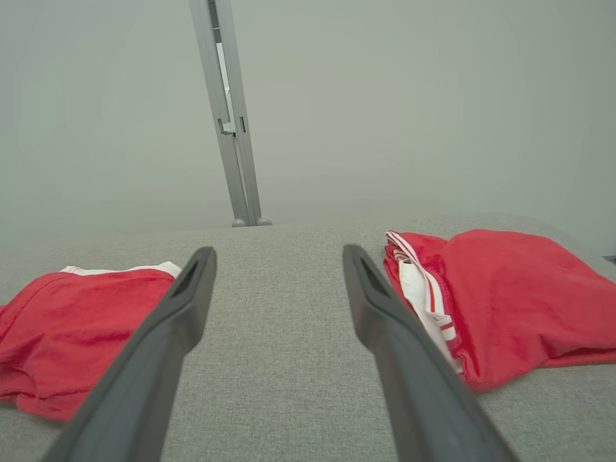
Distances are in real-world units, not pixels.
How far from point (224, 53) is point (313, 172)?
333 mm

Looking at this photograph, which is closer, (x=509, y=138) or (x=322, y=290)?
(x=322, y=290)

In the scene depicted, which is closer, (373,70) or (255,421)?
(255,421)

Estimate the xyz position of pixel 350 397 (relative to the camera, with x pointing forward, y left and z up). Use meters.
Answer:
(0.257, -0.034, -0.133)

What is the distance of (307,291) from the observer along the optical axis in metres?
0.36

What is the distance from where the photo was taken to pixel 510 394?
0.26m

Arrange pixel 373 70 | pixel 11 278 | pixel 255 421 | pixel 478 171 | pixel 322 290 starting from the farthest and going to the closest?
pixel 478 171
pixel 373 70
pixel 11 278
pixel 322 290
pixel 255 421

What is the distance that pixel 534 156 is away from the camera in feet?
2.54

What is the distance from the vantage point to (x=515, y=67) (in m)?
0.68

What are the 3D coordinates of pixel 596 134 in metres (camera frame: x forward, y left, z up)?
(0.748, -0.633, 0.213)

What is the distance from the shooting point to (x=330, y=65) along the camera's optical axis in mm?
672

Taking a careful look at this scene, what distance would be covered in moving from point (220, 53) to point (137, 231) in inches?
21.11

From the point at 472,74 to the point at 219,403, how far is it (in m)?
0.76

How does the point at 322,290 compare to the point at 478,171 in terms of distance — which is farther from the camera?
the point at 478,171

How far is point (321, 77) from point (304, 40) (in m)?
0.08

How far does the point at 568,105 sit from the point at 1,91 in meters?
1.32

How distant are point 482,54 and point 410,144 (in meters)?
0.21

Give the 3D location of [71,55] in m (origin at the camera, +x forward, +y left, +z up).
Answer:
(0.643, 0.538, 0.404)

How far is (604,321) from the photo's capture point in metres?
0.29

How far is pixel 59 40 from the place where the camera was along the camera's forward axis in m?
0.63

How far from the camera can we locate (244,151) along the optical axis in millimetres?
759

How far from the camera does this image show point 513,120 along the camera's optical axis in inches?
28.83

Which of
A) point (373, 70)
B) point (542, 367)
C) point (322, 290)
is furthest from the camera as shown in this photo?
point (373, 70)
